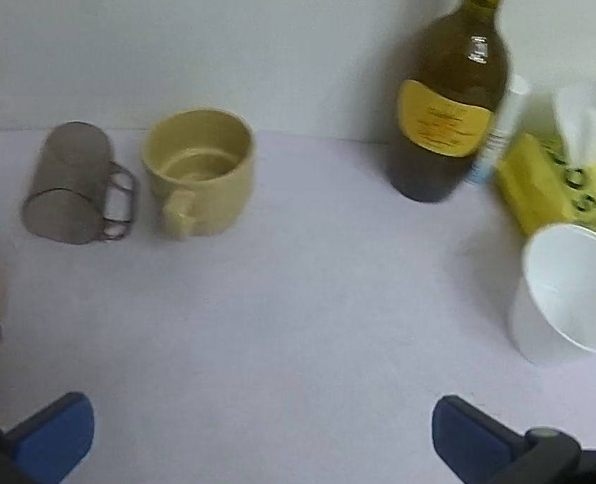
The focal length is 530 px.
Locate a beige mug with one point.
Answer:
(199, 180)

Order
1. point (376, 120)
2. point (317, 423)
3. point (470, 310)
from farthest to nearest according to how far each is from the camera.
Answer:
1. point (376, 120)
2. point (470, 310)
3. point (317, 423)

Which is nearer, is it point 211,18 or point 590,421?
point 590,421

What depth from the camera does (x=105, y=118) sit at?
1.552 ft

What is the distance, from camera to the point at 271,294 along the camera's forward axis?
15.47 inches

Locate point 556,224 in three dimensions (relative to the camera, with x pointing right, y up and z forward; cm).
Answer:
(19.5, 1.7, 36.3)

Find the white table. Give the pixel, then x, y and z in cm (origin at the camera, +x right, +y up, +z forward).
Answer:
(284,297), at (-1.0, -4.1, 39.3)

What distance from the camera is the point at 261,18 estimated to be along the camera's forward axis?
400mm

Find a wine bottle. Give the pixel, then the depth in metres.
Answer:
[454,98], 0.358 metres

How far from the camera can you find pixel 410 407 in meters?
0.344

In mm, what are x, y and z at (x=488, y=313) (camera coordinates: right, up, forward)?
(152, -54, 397)

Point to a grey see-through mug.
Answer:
[68,194]

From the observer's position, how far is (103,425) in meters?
0.319

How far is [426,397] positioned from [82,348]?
0.249 m

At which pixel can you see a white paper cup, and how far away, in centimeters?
(575,304), 38.5 centimeters

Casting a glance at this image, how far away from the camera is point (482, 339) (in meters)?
0.381

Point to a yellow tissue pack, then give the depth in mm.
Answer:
[582,190], 381 mm

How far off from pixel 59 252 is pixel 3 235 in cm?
6.3

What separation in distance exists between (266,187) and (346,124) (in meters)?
0.096

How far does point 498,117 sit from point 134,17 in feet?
1.019

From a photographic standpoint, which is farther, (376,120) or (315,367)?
(376,120)

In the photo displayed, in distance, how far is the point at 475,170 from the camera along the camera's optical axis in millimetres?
457

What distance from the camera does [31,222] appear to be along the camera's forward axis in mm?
395
